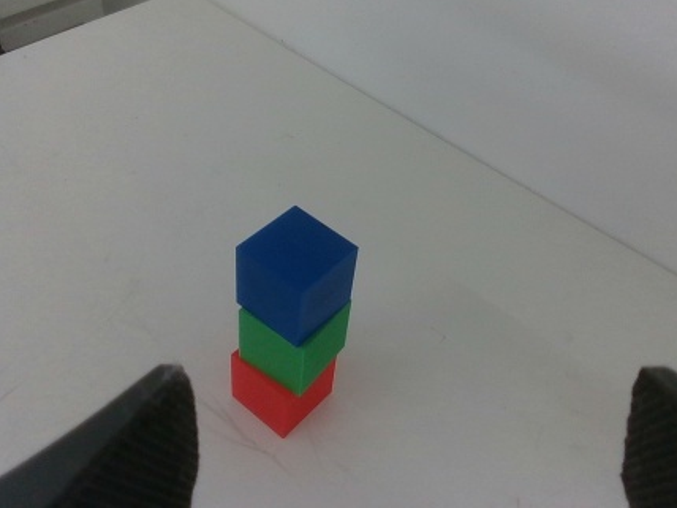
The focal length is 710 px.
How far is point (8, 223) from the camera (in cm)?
58.9
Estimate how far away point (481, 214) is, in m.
0.669
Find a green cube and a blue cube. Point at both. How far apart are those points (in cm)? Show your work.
Green cube: pixel (288, 363), depth: about 43.6 cm
Blue cube: pixel (295, 257), depth: about 40.7 cm
Difference in the image plane: about 6.6 cm
Depth difference = 43.6 - 40.7 = 2.9 cm
Total distance = sqrt(difference in the image plane^2 + depth difference^2) = sqrt(6.6^2 + 2.9^2) = 7.2 cm
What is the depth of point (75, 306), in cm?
54.0
